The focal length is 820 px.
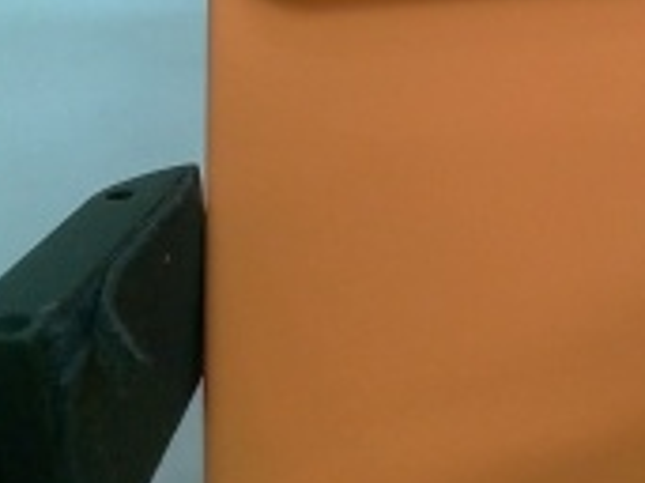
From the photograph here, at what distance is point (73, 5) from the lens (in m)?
0.23

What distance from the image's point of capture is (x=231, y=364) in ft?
0.27

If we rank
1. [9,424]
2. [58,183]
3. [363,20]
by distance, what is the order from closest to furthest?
[9,424], [363,20], [58,183]

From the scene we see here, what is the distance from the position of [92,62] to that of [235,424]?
6.31 inches

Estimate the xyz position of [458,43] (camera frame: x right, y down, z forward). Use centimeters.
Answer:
(1.5, -2.2, 8.9)

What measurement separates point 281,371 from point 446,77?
0.118ft

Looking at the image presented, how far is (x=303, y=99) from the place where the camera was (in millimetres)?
90

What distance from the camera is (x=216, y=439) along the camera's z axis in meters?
0.08

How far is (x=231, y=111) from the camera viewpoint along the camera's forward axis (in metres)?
0.09

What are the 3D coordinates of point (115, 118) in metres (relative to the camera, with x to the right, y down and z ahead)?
(-0.050, -0.030, 0.208)

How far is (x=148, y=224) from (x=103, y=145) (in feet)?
0.42

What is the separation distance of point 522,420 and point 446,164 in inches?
1.07

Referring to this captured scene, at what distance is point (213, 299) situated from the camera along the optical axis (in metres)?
0.09

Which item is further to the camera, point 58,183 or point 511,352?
point 58,183

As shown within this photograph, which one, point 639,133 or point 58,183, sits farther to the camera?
point 58,183

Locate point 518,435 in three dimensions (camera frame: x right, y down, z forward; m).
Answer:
(0.019, 0.018, 0.076)

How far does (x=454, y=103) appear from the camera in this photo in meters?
0.09

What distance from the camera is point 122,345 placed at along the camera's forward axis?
75 millimetres

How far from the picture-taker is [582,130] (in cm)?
8.4

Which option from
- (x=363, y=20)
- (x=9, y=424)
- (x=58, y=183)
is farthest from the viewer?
(x=58, y=183)

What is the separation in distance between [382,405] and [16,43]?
172 millimetres
